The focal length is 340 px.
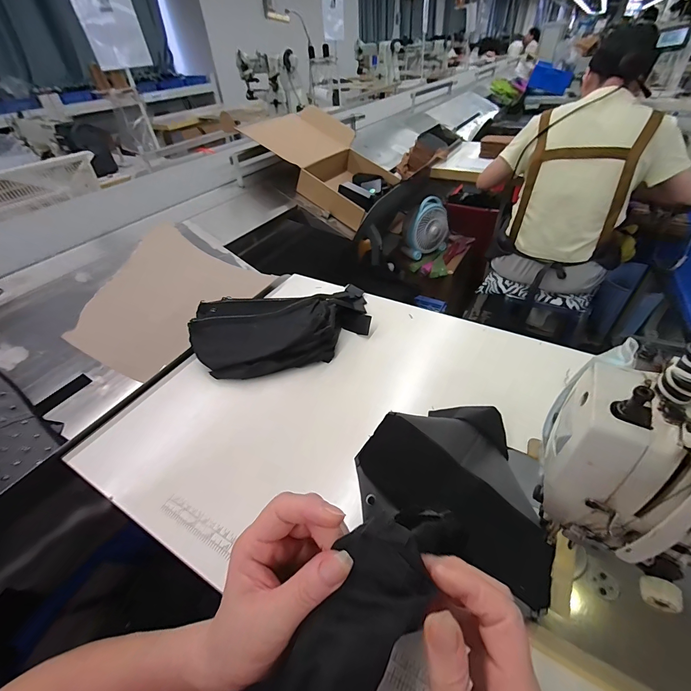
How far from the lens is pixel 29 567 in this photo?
2.060 feet

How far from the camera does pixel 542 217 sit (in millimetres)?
1116

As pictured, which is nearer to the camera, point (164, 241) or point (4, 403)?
point (4, 403)

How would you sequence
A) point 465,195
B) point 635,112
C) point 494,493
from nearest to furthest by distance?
point 494,493 < point 635,112 < point 465,195

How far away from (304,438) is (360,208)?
86.7 cm

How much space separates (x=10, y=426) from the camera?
1.674 feet

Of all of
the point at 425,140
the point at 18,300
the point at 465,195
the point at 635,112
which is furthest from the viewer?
the point at 465,195

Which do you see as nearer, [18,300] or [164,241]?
[18,300]

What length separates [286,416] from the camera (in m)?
0.529

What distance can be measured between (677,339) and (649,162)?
1062 mm

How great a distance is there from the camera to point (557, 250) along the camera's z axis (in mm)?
1108

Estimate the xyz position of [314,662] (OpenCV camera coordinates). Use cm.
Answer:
(-1.7, 17.2, 18.3)

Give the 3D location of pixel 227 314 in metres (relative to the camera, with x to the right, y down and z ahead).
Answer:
(-0.214, -0.055, 0.611)

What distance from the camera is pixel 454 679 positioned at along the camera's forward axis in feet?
0.556

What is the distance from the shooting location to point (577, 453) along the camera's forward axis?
21.9cm

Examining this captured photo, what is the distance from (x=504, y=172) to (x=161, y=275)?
117.2 centimetres

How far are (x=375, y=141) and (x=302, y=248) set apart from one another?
0.843 metres

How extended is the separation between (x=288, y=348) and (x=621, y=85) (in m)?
1.309

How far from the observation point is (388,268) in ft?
4.990

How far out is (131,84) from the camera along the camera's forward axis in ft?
5.053

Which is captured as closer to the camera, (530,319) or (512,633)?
(512,633)

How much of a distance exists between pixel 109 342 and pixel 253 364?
0.342 m

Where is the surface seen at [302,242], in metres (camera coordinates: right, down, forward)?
(-0.296, -0.718, 2.352)
